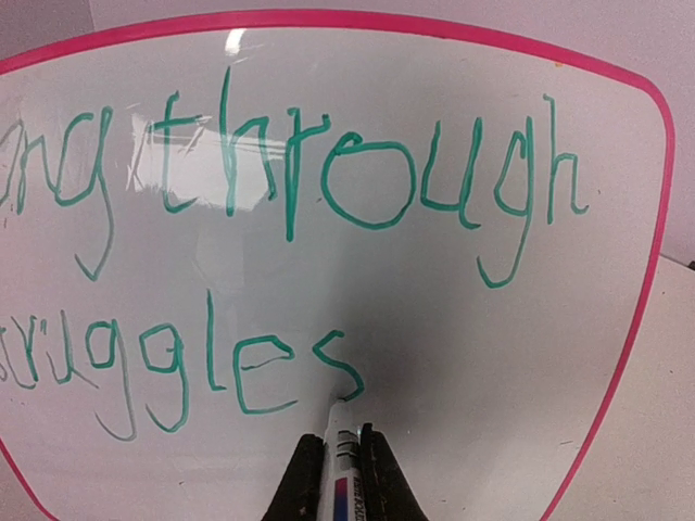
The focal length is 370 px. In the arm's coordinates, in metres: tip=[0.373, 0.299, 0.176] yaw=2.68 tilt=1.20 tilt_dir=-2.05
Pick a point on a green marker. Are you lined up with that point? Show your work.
Green marker: at (344, 482)
Going straight down, the gripper lands at: (348, 448)
Error right in the picture ≈ -0.003 m
Error up in the picture ≈ -0.013 m
Picture right, in the arm's axes = (cos(yaw), sin(yaw)) = (cos(2.68), sin(2.68)) = (-0.895, 0.445)
Picture up, in the arm's axes = (-sin(yaw), cos(yaw)) = (-0.445, -0.895)
Move = error right * picture right + error up * picture up = -0.003 * (-0.895, 0.445) + (-0.013) * (-0.445, -0.895) = (0.008, 0.010) m
Target = tip + move = (0.373, 0.299) + (0.008, 0.010) = (0.381, 0.309) m
Length of the move = sqrt(0.008^2 + 0.010^2) = 0.013 m
Lined up (within 0.02 m)? 0.013 < 0.02, so yes
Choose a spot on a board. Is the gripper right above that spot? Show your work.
Board: at (489, 359)
Going straight down, the gripper lands at: (348, 448)
Error right in the picture ≈ 0.058 m
Error up in the picture ≈ 0.039 m
Picture right, in the arm's axes = (cos(yaw), sin(yaw)) = (cos(2.68), sin(2.68)) = (-0.895, 0.445)
Picture up, in the arm's axes = (-sin(yaw), cos(yaw)) = (-0.445, -0.895)
Move = error right * picture right + error up * picture up = 0.058 * (-0.895, 0.445) + 0.039 * (-0.445, -0.895) = (-0.069, -0.009) m
Target = tip + move = (0.373, 0.299) + (-0.069, -0.009) = (0.304, 0.290) m
Length of the move = sqrt((-0.069)^2 + (-0.009)^2) = 0.070 m
Lined up (within 0.02 m)? 0.070 >= 0.02, so no
